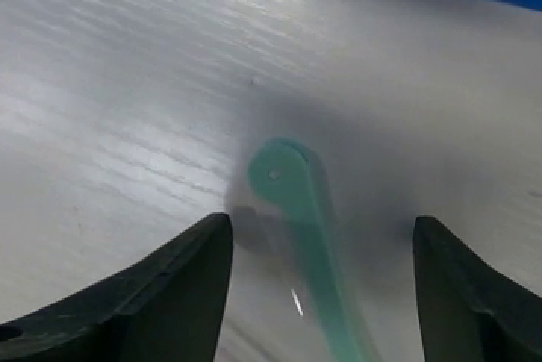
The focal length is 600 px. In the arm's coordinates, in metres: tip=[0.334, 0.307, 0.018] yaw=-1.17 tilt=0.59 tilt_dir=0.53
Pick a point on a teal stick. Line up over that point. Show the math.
Teal stick: at (327, 300)
Spot straight below the gripper: (321, 226)
Gap right in the image ≈ 0.002 m
Gap up in the image ≈ -0.021 m
Image right, in the arm's axes = (cos(yaw), sin(yaw)) = (cos(-1.17), sin(-1.17)) = (0.390, -0.921)
Image up, in the arm's axes = (-sin(yaw), cos(yaw)) = (0.921, 0.390)
Move = gap right × image right + gap up × image up = 0.002 × (0.390, -0.921) + (-0.021) × (0.921, 0.390) = (-0.019, -0.010) m
Target = tip + move = (0.334, 0.307) + (-0.019, -0.010) = (0.315, 0.297) m
Length of the move = √((-0.019)² + (-0.010)²) = 0.021 m
Lined up already (within 0.02 m)? 0.021 ≥ 0.02, so no
